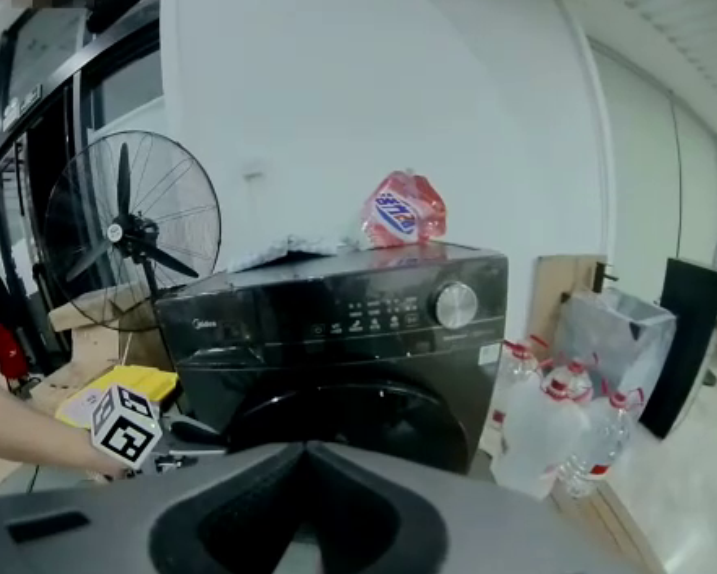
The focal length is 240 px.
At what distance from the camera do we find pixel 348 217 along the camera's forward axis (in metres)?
1.079

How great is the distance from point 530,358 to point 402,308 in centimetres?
83.5

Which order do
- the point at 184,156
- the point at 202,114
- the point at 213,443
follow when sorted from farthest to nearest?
the point at 202,114
the point at 184,156
the point at 213,443

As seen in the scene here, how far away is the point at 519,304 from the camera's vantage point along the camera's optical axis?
127.3 cm

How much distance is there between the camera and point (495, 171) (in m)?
1.105

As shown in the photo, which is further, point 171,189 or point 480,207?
point 480,207

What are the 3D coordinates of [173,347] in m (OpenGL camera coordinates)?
(-0.334, -0.103, -0.355)

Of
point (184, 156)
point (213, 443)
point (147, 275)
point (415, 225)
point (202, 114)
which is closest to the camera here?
point (213, 443)

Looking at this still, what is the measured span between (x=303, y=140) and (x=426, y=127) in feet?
1.772

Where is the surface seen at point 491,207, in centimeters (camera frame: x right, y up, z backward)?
(64.1, 38.5, -114.2)

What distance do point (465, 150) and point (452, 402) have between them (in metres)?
1.107

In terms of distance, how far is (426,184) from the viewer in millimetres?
607

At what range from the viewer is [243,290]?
1.111ft

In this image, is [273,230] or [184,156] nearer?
[184,156]

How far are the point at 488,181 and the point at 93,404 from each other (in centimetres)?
176.6

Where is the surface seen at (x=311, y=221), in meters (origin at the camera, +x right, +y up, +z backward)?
(-0.200, 0.290, -1.064)

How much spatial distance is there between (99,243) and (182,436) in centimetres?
88.5

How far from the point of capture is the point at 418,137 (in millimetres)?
1034

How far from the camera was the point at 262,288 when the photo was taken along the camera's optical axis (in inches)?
13.32

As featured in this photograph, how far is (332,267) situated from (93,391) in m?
0.898

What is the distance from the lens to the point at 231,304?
0.339 metres

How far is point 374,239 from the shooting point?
0.605 meters

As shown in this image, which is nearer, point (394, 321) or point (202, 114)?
point (394, 321)
